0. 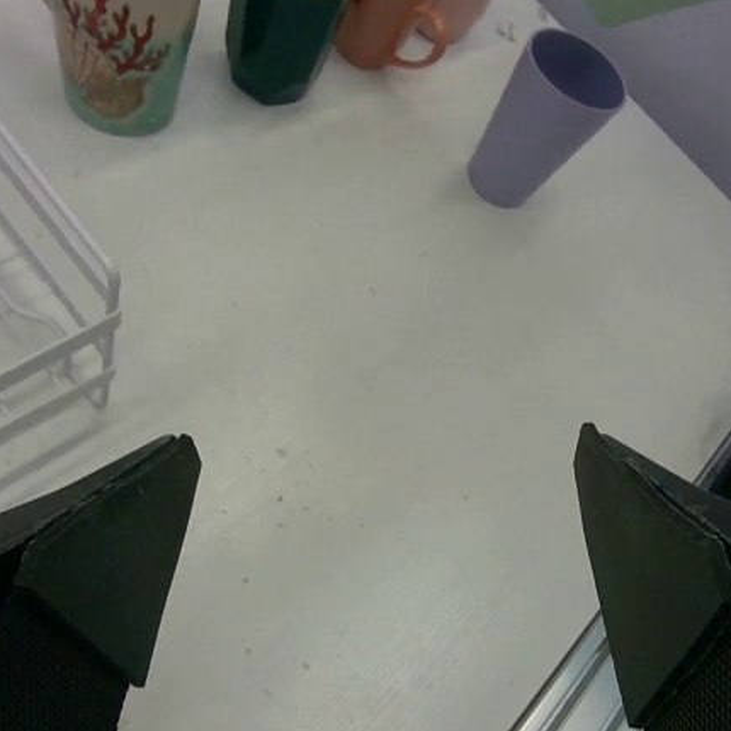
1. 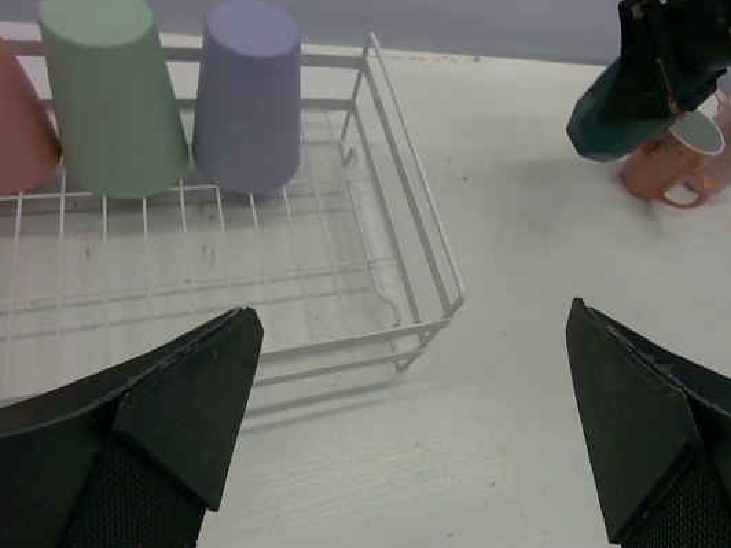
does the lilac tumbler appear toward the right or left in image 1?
Left.
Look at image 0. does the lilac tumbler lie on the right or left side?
Right.
